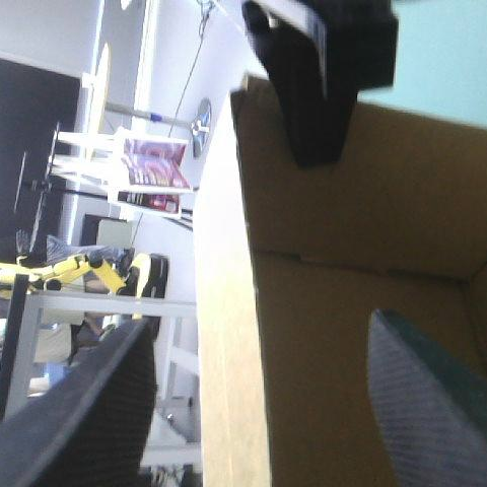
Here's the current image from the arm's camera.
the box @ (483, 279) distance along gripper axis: 17.0 centimeters
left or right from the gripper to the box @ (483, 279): right
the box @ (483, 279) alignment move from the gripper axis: 13.8 centimeters to the right and 7.0 centimeters down
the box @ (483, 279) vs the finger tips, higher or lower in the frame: higher
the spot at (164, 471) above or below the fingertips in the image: below
